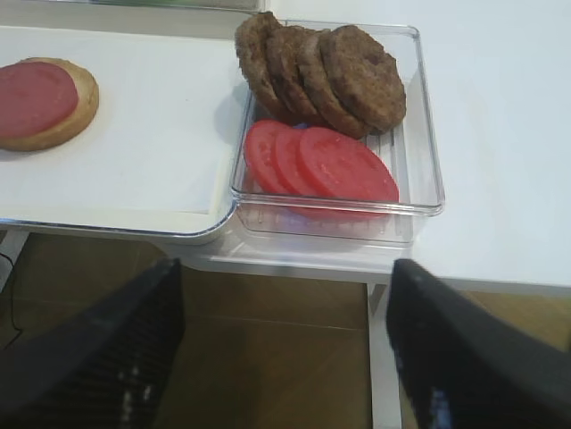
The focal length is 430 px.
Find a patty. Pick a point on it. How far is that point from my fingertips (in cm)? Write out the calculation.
Where the fingertips would meet: at (286, 290), depth ≈ 12.2 cm
Patty: at (366, 80), depth ≈ 33.8 cm
Ahead = object depth - fingertip depth = 33.8 - 12.2 = 21.6 cm
Right of the fingertips ≈ 6.1 cm
Down from the fingertips ≈ -11.8 cm
Straight-line distance = √(ahead² + right² + down²) = √(21.6² + 6.1² + (-11.8)²) = 25.4 cm
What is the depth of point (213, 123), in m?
0.370
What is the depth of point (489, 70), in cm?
42.3
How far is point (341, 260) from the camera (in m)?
0.298
